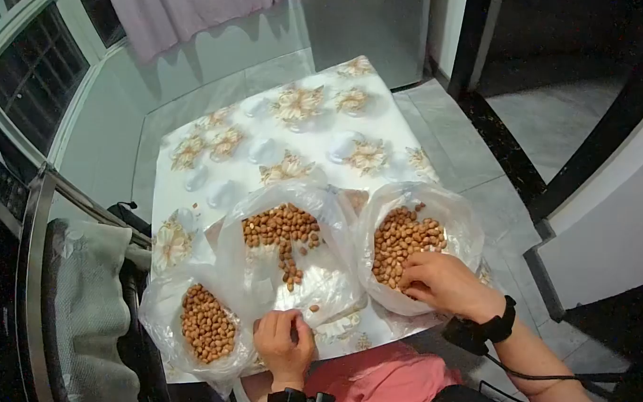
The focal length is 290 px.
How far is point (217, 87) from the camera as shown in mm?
1543

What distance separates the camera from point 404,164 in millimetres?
523

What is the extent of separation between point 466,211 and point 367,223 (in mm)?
154

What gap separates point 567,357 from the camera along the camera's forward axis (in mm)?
604

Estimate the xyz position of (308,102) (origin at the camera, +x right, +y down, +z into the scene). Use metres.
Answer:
(-0.035, -0.226, 0.644)

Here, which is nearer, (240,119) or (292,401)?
(292,401)

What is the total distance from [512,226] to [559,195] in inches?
8.86

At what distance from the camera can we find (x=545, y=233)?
2.674ft

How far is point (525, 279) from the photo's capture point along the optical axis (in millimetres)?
814

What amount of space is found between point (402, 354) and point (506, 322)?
257mm

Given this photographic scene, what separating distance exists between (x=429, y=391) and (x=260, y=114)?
69.3cm

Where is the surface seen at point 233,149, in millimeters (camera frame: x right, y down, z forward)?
(-200, -112, 622)

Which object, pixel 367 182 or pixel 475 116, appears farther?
pixel 475 116

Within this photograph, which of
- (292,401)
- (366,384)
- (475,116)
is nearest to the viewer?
(292,401)

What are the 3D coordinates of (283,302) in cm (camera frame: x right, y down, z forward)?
(-6.6, 16.2, 44.5)

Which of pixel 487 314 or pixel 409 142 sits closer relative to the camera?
pixel 487 314

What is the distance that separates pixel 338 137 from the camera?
0.58 metres

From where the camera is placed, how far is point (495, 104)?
1.21 metres

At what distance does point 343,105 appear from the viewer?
0.62m

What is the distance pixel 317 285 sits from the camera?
445mm

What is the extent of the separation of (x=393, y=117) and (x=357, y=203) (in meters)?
0.22

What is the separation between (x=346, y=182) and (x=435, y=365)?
0.40 metres

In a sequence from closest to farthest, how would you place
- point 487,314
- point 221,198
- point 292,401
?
1. point 487,314
2. point 292,401
3. point 221,198
